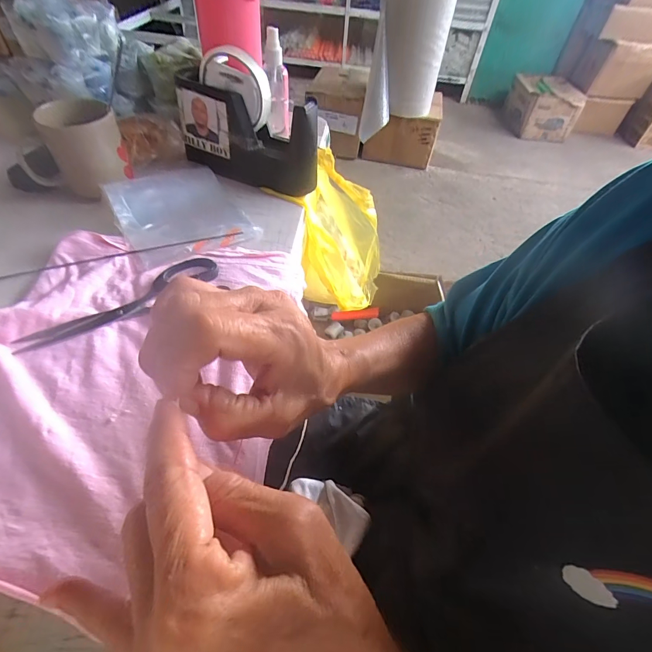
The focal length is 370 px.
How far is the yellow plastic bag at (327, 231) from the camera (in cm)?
51.5
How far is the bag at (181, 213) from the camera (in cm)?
41.9
